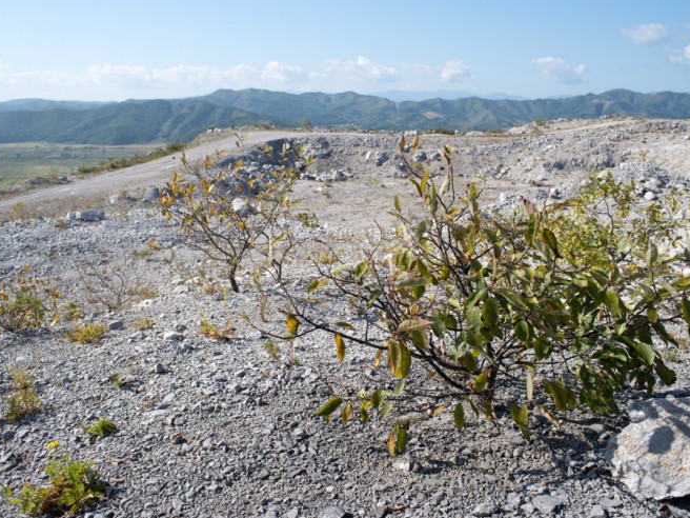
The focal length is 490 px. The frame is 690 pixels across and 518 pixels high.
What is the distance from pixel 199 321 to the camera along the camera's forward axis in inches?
223

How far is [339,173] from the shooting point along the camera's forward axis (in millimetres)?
23252

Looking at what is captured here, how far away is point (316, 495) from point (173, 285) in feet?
19.4

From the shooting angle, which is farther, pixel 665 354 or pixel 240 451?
pixel 665 354

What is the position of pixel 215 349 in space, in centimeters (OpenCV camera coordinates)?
(-127, 88, 481)

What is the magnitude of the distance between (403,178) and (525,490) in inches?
823

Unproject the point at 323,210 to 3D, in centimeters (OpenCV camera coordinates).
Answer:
(-76, -175, 1742)

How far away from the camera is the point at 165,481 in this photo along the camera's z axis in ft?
9.87

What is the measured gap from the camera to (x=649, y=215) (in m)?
5.46

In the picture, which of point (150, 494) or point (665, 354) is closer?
point (150, 494)

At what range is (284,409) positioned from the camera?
143 inches

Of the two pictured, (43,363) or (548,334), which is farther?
(43,363)

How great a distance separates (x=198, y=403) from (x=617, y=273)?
3022 mm

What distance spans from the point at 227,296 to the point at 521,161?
2049 cm

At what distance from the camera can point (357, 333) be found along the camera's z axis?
4.84 m

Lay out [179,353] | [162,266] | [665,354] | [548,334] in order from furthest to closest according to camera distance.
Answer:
[162,266], [179,353], [665,354], [548,334]

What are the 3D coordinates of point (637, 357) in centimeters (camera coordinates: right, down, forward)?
(157, 53, 259)

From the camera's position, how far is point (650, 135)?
24.3 metres

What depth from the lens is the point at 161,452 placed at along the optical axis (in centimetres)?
328

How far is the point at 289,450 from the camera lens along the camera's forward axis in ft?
10.5

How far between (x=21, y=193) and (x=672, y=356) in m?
23.6

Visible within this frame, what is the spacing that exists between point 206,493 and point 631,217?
361 inches

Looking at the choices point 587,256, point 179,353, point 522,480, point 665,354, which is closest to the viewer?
point 522,480
